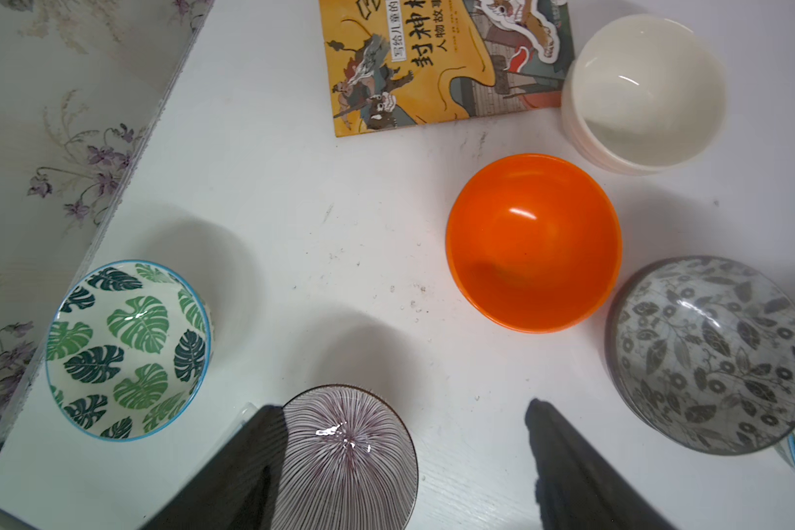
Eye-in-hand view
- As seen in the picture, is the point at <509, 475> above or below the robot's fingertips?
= below
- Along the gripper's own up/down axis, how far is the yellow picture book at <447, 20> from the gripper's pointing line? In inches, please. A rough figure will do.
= 4 up
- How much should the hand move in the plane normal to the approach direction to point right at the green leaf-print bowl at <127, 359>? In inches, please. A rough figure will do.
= 9 to the left / 5 down
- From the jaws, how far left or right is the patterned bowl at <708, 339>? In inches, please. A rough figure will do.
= 9 to the right
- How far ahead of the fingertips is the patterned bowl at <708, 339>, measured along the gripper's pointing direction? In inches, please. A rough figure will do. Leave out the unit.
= 5
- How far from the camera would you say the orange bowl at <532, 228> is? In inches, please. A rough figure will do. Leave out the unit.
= 11
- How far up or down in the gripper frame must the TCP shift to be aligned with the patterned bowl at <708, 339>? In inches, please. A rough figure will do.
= 4 down
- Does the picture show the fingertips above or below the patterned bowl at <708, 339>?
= below
